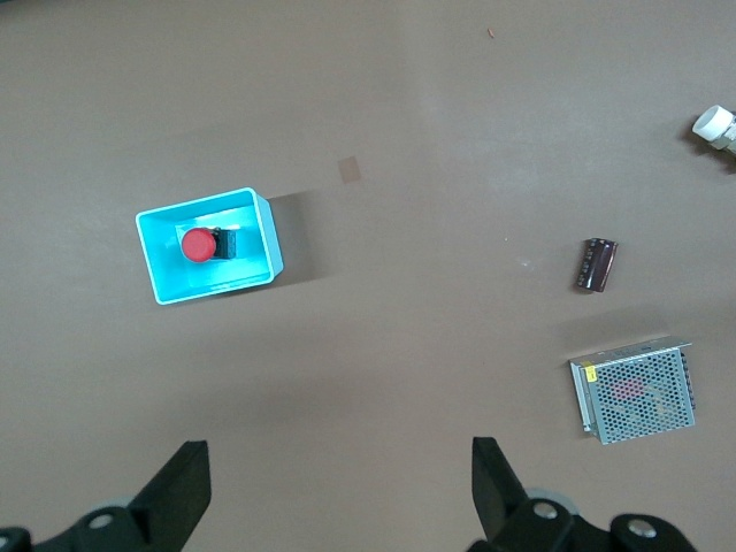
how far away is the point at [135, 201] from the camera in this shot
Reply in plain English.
Along the camera's viewing axis, the point at [135, 201] is 57.3 centimetres out.
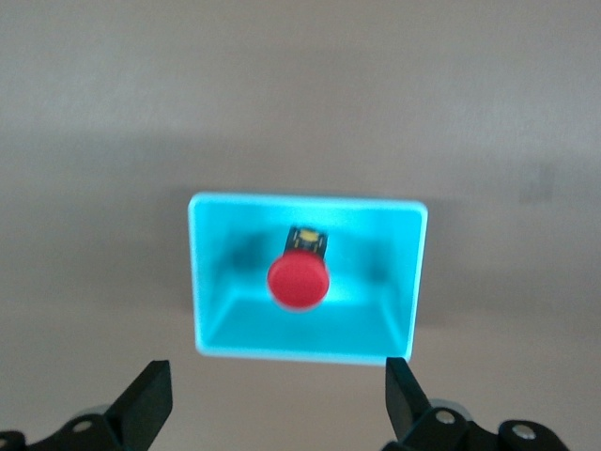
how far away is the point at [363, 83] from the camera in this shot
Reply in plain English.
Along the camera's viewing axis, the point at [363, 83] is 26.2 centimetres out.
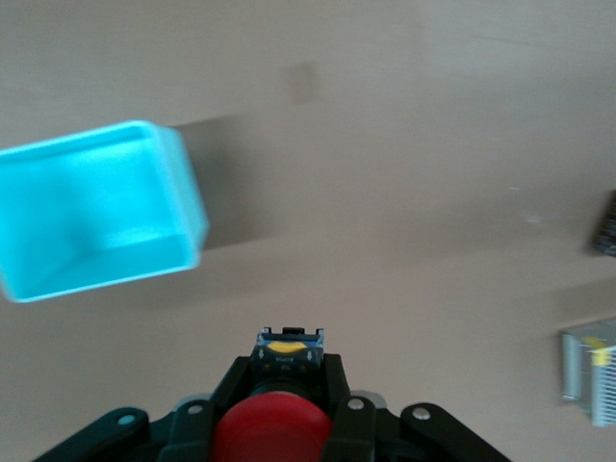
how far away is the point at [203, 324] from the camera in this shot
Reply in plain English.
Along the camera's viewing axis, the point at [203, 324] is 36.8 centimetres out.
